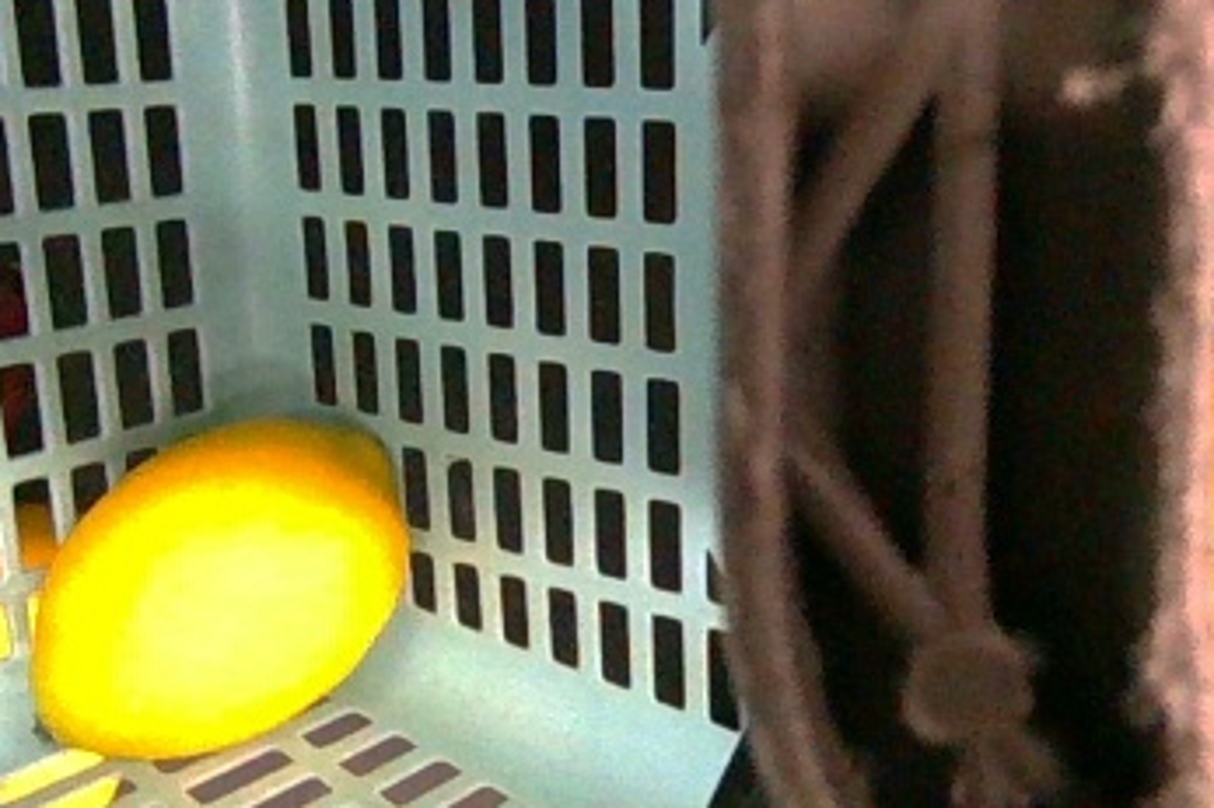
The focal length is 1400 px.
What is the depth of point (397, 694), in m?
0.327
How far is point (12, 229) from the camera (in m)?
0.293
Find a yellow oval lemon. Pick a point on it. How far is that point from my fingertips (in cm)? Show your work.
Where the fingertips would meet: pixel (895, 609), depth ≈ 10.2 cm
Yellow oval lemon: pixel (211, 589), depth ≈ 29.6 cm
Forward = object depth - fingertip depth = 29.6 - 10.2 = 19.4 cm
Right of the fingertips ≈ -12.6 cm
Down from the fingertips ≈ 3.1 cm
Distance = √(forward² + right² + down²) = √(19.4² + (-12.6)² + 3.1²) = 23.3 cm
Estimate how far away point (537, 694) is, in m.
0.315
